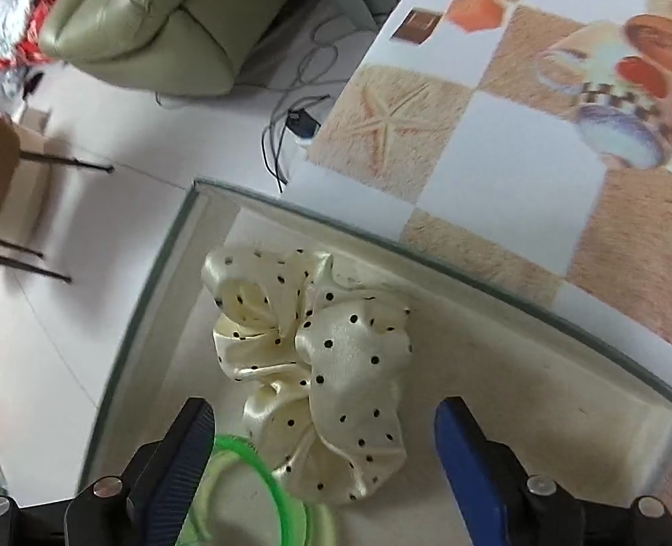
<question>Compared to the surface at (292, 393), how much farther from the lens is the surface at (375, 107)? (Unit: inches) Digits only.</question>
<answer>1.9</answer>
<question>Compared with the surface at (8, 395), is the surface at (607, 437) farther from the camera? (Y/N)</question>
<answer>N.</answer>
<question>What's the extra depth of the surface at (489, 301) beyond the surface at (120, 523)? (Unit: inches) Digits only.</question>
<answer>2.4</answer>
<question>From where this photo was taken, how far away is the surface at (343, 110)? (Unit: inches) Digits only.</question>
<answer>7.6</answer>
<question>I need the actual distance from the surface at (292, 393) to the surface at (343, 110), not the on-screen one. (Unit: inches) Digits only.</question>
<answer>5.3</answer>
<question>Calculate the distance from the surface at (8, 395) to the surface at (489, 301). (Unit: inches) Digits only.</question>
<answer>88.3</answer>
